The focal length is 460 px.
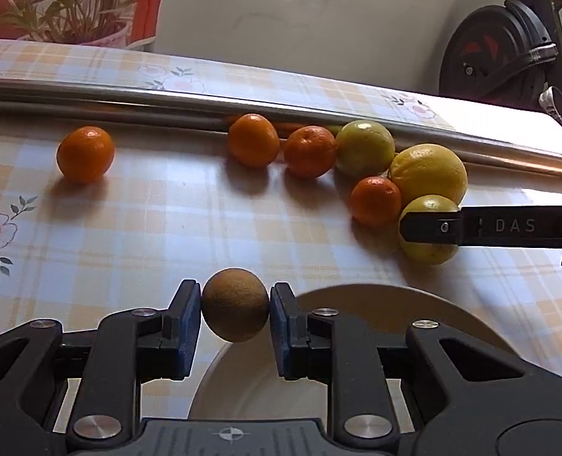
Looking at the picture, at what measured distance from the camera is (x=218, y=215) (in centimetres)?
29.4

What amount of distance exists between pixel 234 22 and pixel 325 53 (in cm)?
33.6

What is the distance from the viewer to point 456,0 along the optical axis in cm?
140.1

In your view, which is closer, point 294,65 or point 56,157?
point 56,157

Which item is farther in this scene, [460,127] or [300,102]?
[460,127]

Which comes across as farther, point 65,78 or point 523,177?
point 523,177

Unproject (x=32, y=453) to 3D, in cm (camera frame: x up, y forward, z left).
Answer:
(-3.2, 5.1, 3.3)

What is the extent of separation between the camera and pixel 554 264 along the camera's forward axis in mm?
355

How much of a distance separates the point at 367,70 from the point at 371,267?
4.659 feet

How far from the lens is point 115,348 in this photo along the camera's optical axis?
0.279 feet

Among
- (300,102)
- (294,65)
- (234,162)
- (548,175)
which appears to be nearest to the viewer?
(234,162)

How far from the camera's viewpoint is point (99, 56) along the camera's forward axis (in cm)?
41.2

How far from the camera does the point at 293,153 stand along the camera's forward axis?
330 millimetres

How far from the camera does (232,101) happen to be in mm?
343

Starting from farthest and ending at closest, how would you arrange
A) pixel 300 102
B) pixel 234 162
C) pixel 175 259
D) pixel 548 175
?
pixel 548 175 > pixel 300 102 > pixel 234 162 > pixel 175 259

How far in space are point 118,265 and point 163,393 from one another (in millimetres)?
80

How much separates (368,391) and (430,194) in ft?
0.868

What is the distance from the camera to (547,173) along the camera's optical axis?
0.467 m

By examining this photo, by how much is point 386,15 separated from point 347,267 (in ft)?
4.563

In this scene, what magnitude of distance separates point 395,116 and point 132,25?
2.764 feet

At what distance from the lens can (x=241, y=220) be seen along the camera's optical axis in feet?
0.969

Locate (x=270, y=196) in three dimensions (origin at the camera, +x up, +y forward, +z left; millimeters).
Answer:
(22, 320, 7)

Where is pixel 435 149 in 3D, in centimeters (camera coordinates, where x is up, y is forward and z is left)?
(5.6, 32.6, -11.6)
